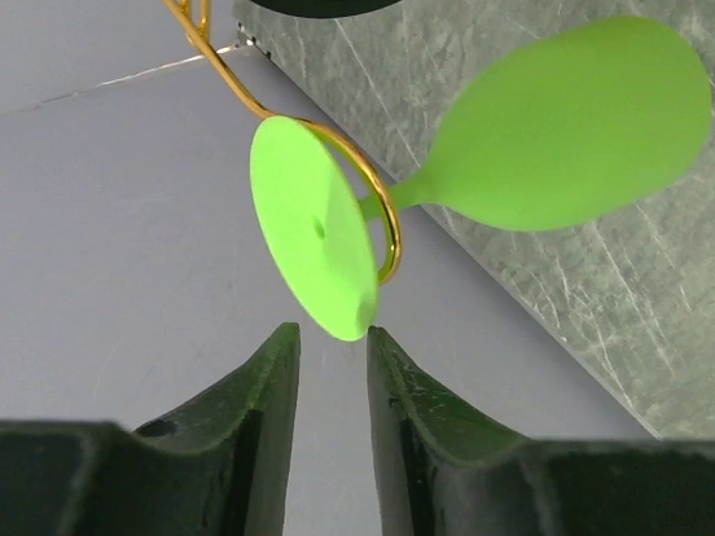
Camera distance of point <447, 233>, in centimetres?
53.3 cm
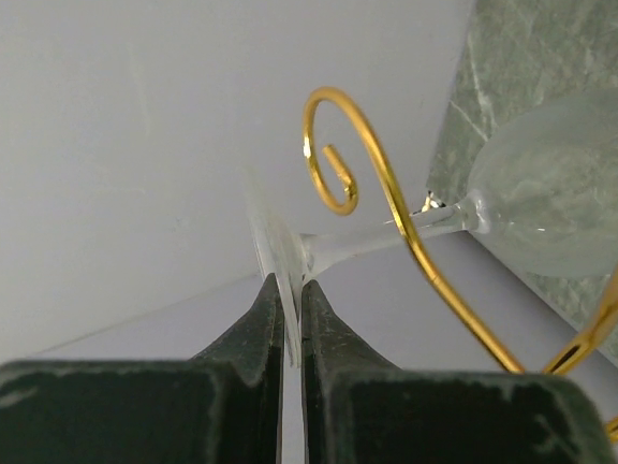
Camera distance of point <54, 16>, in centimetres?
25.2 cm
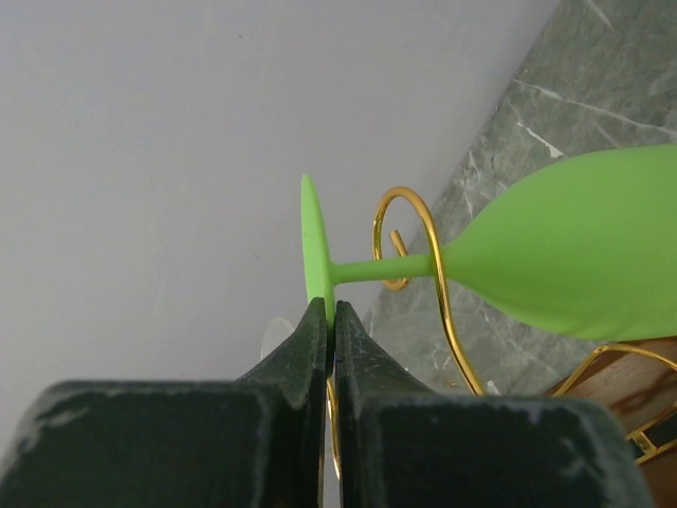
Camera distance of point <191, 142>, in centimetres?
34.5 cm
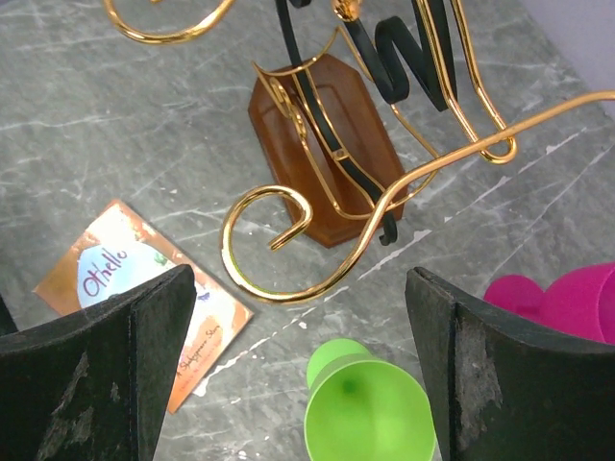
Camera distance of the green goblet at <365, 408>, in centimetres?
32.2 cm
